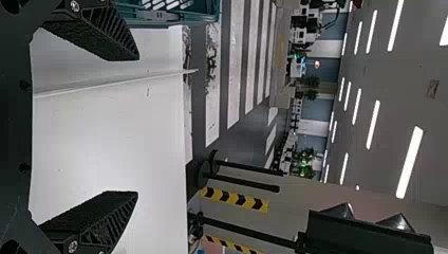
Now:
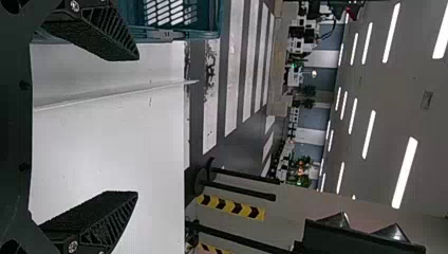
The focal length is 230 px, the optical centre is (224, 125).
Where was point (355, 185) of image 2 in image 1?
[359, 176]
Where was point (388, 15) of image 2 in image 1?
[393, 2]
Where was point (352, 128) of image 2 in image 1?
[356, 119]
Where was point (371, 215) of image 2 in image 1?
[375, 205]
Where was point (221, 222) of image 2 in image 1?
[225, 214]
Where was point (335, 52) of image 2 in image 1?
[338, 41]
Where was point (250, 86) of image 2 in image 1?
[253, 77]
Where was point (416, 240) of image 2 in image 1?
[421, 229]
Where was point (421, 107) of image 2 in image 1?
[427, 96]
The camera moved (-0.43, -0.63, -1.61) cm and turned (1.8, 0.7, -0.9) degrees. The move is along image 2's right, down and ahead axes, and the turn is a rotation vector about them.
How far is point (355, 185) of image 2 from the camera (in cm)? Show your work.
Same point in image 1: (359, 176)
Lens distortion: small
Corrected for the turn = (359, 176) rotated by (-1.8, -0.7, 0.9) degrees = (355, 185)
Disparity in x = 355 - 355 = 0 px, too small to triangulate
Estimated depth ≈ 625.6 cm
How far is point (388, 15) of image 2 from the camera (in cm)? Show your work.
Same point in image 1: (393, 2)
Lens distortion: small
Corrected for the turn = (393, 2) rotated by (-1.8, -0.7, 0.9) degrees = (388, 15)
Disparity in x = 388 - 388 = 0 px, too small to triangulate
Estimated depth ≈ 558.5 cm
